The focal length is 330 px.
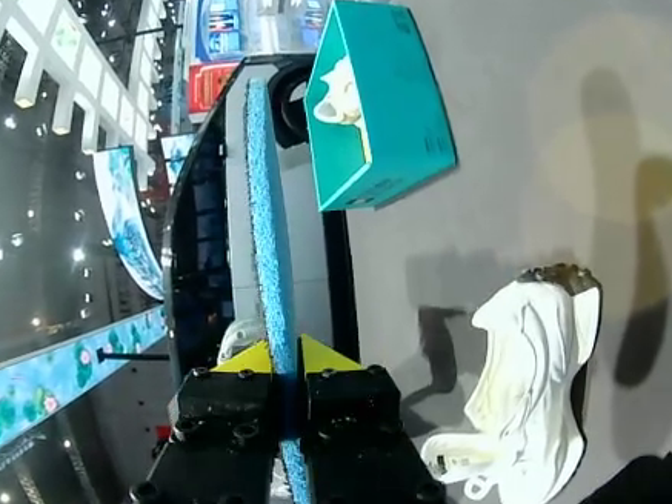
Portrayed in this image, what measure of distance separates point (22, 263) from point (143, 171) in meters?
3.344

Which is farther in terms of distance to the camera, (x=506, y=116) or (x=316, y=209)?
(x=316, y=209)

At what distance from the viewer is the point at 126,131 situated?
19.279 feet

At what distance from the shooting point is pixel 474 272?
17.47 inches

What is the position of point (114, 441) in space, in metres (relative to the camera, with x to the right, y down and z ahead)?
(-4.632, 4.442, 5.102)

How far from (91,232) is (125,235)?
80.5 cm

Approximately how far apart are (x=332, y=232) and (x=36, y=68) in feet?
20.377

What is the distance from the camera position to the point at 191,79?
19.363 feet

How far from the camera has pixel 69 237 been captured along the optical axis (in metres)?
4.885

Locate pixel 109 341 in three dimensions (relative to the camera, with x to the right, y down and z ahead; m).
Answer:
(-4.748, 2.094, 5.623)

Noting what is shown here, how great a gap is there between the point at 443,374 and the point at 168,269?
248.8 centimetres

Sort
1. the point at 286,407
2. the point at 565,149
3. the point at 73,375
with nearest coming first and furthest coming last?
the point at 286,407, the point at 565,149, the point at 73,375

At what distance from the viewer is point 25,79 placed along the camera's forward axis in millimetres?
3114

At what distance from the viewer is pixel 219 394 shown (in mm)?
79

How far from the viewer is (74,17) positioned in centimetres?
383.4

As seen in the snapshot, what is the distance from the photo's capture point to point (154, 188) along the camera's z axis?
603.4cm

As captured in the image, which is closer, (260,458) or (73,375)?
(260,458)

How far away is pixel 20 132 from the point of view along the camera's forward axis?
340.7 cm

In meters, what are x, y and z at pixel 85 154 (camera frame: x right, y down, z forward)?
(-5.217, -1.975, 5.144)

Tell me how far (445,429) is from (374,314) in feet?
1.351

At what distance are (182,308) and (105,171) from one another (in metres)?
4.940

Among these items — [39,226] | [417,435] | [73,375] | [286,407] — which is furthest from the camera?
[73,375]

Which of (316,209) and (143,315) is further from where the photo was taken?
(143,315)
